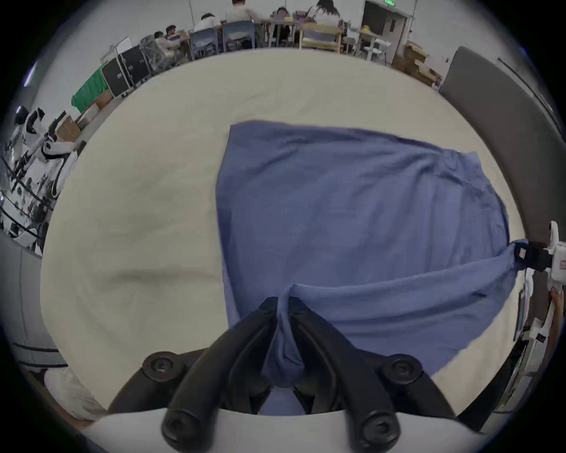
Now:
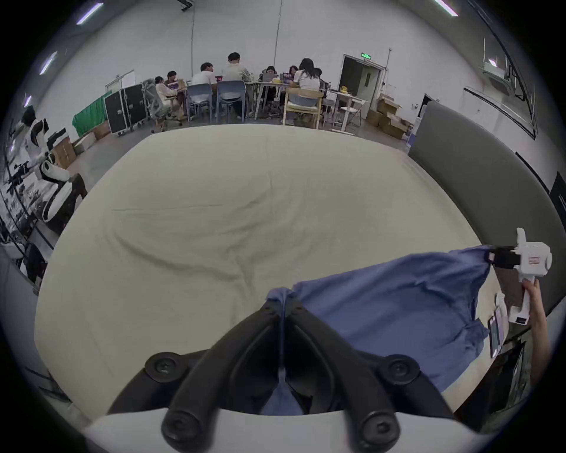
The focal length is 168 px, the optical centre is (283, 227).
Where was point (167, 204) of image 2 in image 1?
[156, 119]
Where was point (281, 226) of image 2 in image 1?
[288, 114]
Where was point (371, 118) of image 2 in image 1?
[398, 62]
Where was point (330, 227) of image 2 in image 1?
[354, 120]
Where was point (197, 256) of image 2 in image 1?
[177, 154]
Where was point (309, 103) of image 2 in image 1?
[328, 39]
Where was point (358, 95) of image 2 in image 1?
[383, 37]
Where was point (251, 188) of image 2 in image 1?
[254, 88]
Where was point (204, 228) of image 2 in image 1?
[191, 127]
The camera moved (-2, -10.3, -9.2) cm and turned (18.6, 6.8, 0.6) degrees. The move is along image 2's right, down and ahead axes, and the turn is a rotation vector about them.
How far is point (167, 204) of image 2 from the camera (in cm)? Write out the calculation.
Match in image 1: (156, 119)
Lens distortion: too large to triangulate
Depth ≈ 40.8 cm
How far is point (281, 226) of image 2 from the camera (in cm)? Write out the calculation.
Match in image 1: (288, 114)
Lens distortion: too large to triangulate
Depth ≈ 39.1 cm
